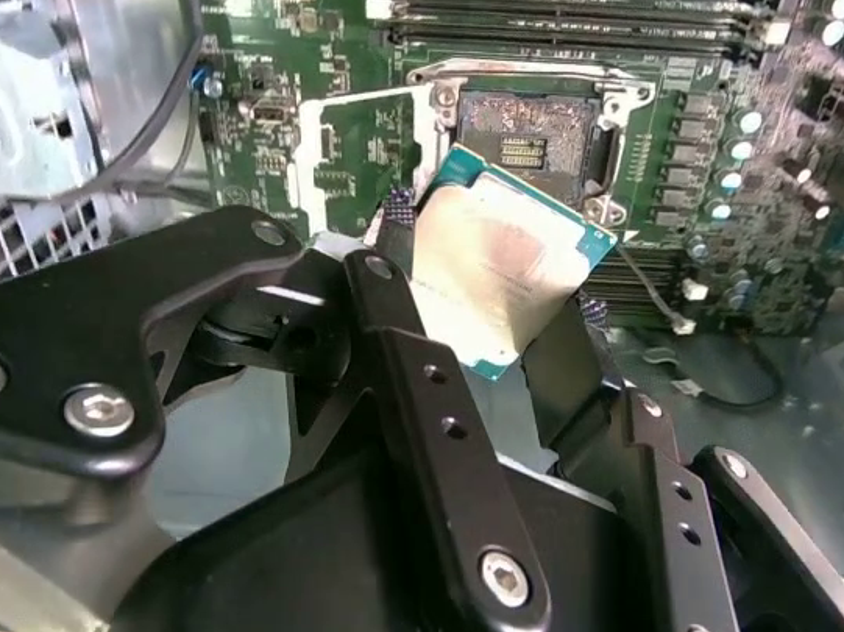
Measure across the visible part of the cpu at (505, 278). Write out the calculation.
Actual size: about 4.1 cm
Edges: (415, 224), (558, 310)
Size in pixels = sqrt((558 - 415)^2 + (310 - 224)^2) = 167 px
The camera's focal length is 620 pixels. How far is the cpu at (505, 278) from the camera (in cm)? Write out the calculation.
Distance = focal length * actual size / size in pixels = 620 * 4.1 / 167 = 15.2 cm
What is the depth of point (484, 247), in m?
0.143
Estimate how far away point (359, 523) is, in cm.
6.8
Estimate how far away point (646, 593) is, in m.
0.073
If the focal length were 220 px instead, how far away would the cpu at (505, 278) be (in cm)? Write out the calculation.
Distance = focal length * actual size / size in pixels = 220 * 4.1 / 167 = 5.4 cm
